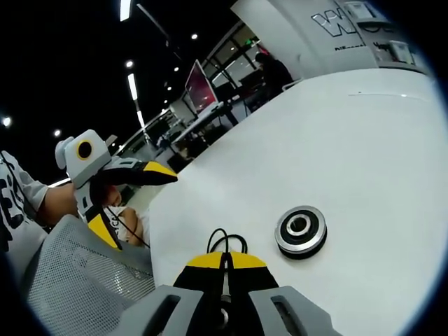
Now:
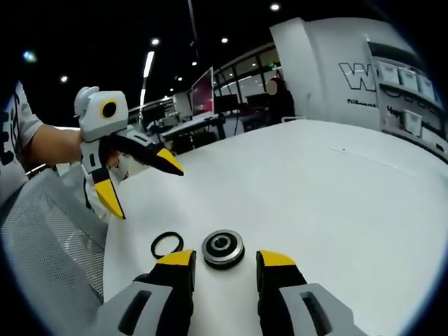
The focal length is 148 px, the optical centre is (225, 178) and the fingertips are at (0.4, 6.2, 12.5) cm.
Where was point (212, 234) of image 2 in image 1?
[283, 216]
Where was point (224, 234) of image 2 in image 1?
[299, 212]
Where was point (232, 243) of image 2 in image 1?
[312, 223]
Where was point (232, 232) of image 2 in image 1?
[306, 207]
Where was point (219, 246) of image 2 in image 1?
[297, 230]
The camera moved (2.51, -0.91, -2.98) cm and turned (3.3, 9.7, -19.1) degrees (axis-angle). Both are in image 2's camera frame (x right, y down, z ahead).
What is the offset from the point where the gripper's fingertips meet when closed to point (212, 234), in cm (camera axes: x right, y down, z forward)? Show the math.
In image 1: (283, 216)
Lens distortion: too large to triangulate
Depth by eye ≈ 14.9 cm
Right of the camera ≈ -1.4 cm
Down from the camera ≈ 5.9 cm
From the fingertips = (right, down, depth) - fingertips = (-1.4, 5.9, 14.9) - (0.4, 6.2, 12.5) = (-1.8, -0.3, 2.4) cm
Would closing now pinch that exact spot? no
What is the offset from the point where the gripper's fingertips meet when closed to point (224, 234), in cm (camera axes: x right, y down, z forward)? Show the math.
In image 1: (299, 212)
Lens distortion: too large to triangulate
Depth by eye ≈ 14.5 cm
Right of the camera ≈ -0.1 cm
Down from the camera ≈ 5.7 cm
From the fingertips = (right, down, depth) - fingertips = (-0.1, 5.7, 14.5) - (0.4, 6.2, 12.5) = (-0.5, -0.5, 2.0) cm
Would closing now pinch that exact spot? no
